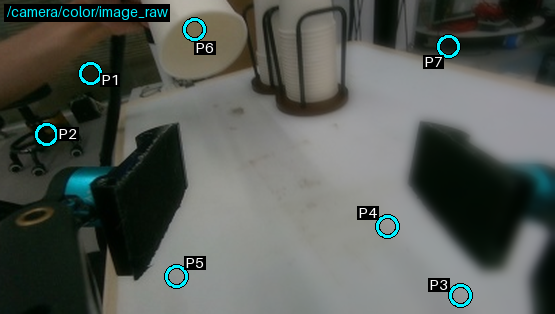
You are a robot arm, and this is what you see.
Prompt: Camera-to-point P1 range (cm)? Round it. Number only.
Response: 235

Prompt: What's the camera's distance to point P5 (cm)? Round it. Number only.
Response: 21

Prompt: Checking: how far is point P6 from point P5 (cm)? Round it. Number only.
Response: 18

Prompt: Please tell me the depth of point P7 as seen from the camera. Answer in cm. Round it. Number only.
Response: 245

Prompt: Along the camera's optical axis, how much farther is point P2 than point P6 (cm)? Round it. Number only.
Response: 168

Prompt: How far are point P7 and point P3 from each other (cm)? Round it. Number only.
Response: 282

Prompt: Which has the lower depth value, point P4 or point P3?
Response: point P3

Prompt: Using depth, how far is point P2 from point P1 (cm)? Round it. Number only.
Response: 71

